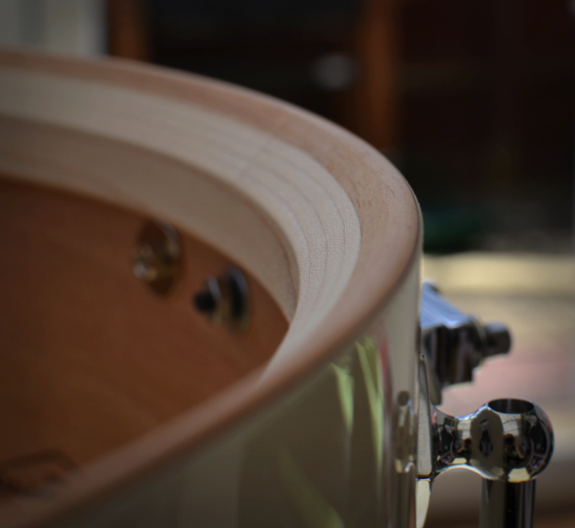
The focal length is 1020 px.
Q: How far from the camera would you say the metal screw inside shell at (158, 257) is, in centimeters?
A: Approximately 35.3 centimeters
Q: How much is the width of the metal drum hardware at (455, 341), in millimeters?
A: Approximately 34 millimeters
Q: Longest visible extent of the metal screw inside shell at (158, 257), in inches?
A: Approximately 1.0 inches
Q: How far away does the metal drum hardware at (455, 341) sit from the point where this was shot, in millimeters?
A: Approximately 322 millimeters
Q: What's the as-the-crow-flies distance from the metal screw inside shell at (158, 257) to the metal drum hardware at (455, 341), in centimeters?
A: Approximately 10.6 centimeters
